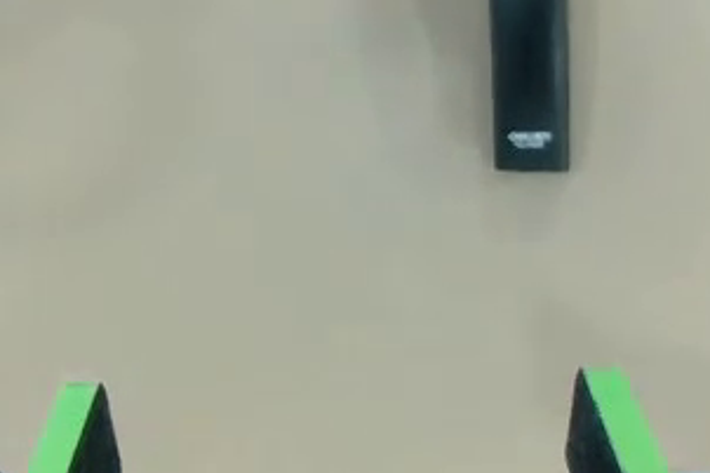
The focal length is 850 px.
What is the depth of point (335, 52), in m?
0.394
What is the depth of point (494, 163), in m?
0.374
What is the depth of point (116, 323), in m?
0.425
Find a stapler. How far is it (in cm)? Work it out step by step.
Position in the image: (527, 27)
Edge pixels: (489, 33), (566, 30)
Span in the image = √((566 − 489)² + (33 − 30)²) = 77 px
True span ≈ 3.1 cm
Distance from the camera = focal length × true span / span in the image = 850 × 3.1 / 77 = 34.2 cm
